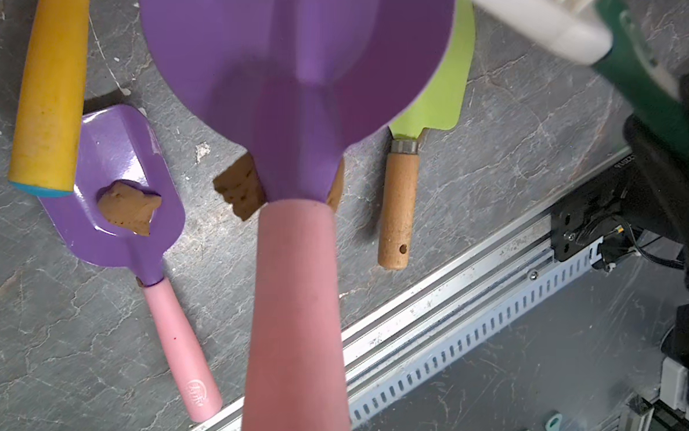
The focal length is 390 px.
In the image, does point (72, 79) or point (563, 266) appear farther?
point (563, 266)

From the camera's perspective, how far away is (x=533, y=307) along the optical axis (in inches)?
18.38

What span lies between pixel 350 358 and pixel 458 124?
0.700ft

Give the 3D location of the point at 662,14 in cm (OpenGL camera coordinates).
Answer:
(26.3, 15.6, -37.6)

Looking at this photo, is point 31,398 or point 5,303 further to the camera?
point 31,398

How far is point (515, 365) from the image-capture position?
1.648ft

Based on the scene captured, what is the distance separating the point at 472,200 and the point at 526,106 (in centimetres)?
8.0

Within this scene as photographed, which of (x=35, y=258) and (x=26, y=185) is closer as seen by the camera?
(x=26, y=185)

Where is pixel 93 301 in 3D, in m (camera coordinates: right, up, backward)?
(-0.164, -0.052, -0.233)

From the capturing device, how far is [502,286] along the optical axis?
425 millimetres

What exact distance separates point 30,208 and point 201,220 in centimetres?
9.5

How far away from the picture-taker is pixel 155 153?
21.0cm

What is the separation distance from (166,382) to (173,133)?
0.591 ft

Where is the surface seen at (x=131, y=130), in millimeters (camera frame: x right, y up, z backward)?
(-115, 43, -200)

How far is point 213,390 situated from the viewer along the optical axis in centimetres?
25.8

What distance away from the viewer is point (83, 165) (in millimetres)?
199

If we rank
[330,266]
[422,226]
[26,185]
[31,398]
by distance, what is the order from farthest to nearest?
1. [422,226]
2. [31,398]
3. [26,185]
4. [330,266]

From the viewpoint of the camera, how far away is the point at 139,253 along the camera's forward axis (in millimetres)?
227

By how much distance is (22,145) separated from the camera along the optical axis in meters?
0.149

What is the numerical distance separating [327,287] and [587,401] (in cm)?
73.5

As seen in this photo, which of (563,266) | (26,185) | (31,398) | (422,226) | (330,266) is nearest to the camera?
(330,266)

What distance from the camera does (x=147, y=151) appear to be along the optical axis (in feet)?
0.685

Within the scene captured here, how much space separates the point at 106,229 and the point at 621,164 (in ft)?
1.519
